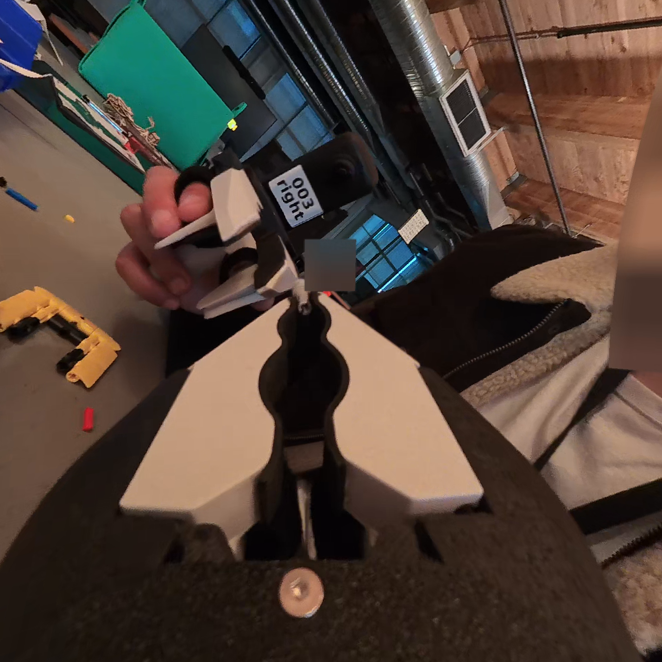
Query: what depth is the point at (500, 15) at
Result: 3.449 meters
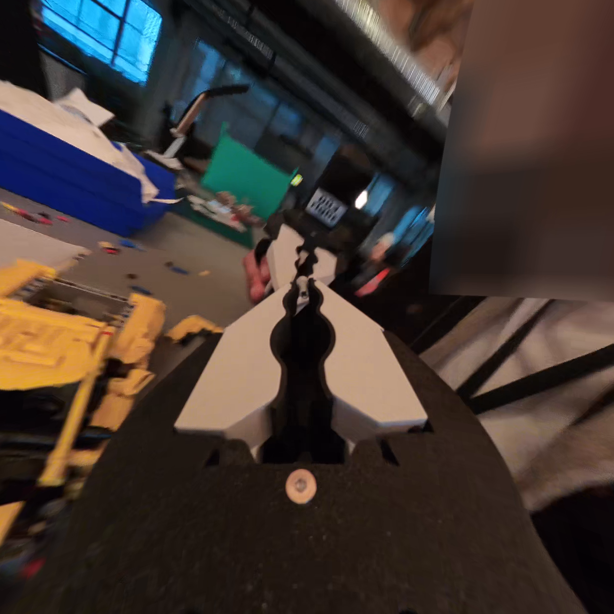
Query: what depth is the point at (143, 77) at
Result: 4.910 meters
